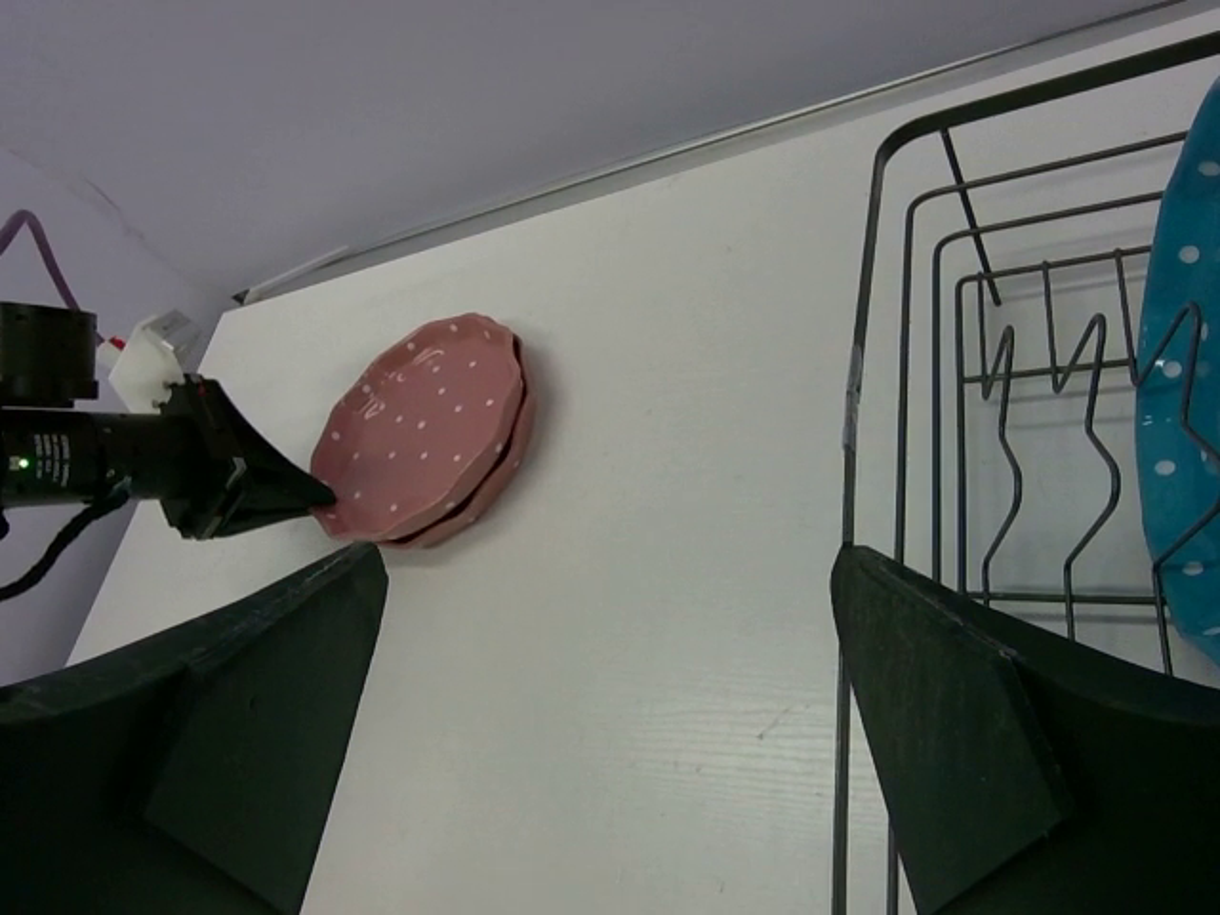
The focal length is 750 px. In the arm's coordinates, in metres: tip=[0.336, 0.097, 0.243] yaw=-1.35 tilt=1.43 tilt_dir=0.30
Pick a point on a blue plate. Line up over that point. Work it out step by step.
Blue plate: pixel (1165, 424)
Going straight down, the gripper lands at: (884, 751)
Gap right in the picture: about 0.137 m
Gap up in the picture: about 0.103 m
Picture right, in the arm's axes = (cos(yaw), sin(yaw)) = (cos(-1.35), sin(-1.35)) = (0.219, -0.976)
Picture up, in the arm's axes = (-sin(yaw), cos(yaw)) = (0.976, 0.219)
Move = gap right * picture right + gap up * picture up = 0.137 * (0.219, -0.976) + 0.103 * (0.976, 0.219) = (0.131, -0.111) m
Goal = tip + move = (0.336, 0.097) + (0.131, -0.111) = (0.467, -0.014) m
Distance to move = sqrt(0.131^2 + (-0.111)^2) = 0.172 m
Already lined up (within 0.02 m)? 0.172 >= 0.02, so no
